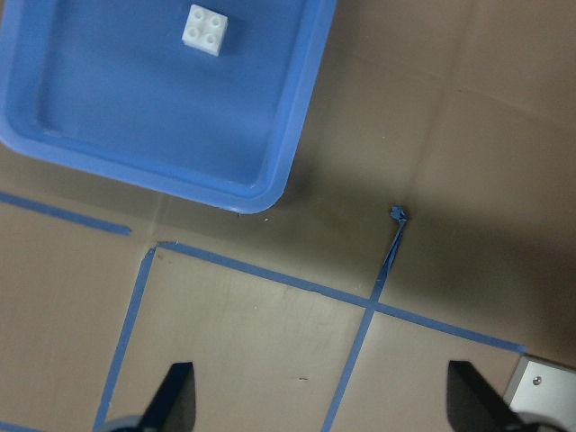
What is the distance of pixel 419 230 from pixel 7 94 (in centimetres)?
40.9

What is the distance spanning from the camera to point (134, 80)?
39.0 centimetres

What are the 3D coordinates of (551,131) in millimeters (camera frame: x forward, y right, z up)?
(443, 278, 92)

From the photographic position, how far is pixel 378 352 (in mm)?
465

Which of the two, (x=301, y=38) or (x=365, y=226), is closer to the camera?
(x=301, y=38)

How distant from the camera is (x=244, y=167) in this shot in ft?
1.355

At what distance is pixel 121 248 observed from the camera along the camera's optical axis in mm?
418

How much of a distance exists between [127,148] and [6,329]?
8.81 inches

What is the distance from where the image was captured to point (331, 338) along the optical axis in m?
0.457

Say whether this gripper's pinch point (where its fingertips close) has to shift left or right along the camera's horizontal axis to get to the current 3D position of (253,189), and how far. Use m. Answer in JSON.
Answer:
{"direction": "left", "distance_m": 0.049}

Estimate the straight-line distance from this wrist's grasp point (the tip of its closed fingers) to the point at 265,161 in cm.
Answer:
27.9

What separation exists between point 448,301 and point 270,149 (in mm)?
258

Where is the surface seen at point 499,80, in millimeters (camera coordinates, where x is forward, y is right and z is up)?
(428, 214, 141)

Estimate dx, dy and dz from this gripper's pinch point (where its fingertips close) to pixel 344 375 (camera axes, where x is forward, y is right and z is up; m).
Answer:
(0.306, 0.048, -0.119)

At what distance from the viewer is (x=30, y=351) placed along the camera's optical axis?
1.399 feet

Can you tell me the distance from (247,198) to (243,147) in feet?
0.180

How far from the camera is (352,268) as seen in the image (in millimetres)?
446

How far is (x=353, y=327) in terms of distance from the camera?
457mm

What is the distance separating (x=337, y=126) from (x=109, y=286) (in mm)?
282

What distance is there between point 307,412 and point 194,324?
0.163 m

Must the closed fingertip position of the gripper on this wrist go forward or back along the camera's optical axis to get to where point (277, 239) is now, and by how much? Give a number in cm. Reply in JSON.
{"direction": "forward", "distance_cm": 27.2}

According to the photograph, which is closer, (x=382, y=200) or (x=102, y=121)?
(x=102, y=121)

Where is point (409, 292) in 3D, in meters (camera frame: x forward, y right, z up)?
(0.457, 0.130, -0.081)

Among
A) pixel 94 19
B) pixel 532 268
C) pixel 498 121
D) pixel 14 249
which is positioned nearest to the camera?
pixel 94 19

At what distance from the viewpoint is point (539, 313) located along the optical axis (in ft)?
1.565

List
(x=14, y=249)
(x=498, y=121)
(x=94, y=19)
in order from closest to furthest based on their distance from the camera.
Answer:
(x=94, y=19), (x=14, y=249), (x=498, y=121)
